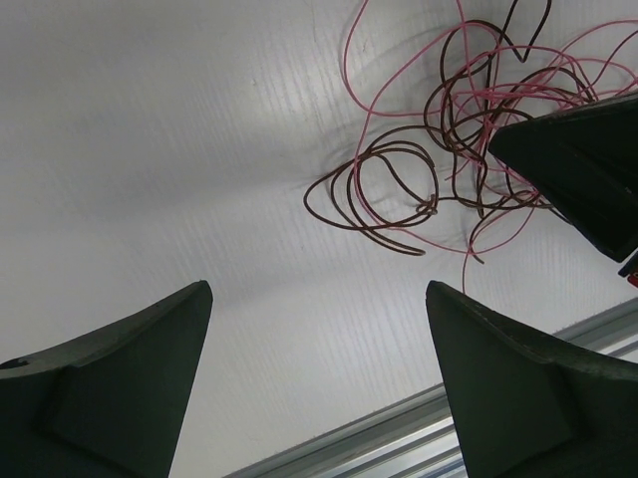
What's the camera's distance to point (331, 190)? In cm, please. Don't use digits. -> Twenty-three centimetres.
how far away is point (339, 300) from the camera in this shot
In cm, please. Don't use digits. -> Twenty-six centimetres.
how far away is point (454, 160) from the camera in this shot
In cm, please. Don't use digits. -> Twenty-four centimetres.
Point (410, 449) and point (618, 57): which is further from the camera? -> Point (410, 449).
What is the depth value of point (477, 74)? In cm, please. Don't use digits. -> Twenty-two centimetres.
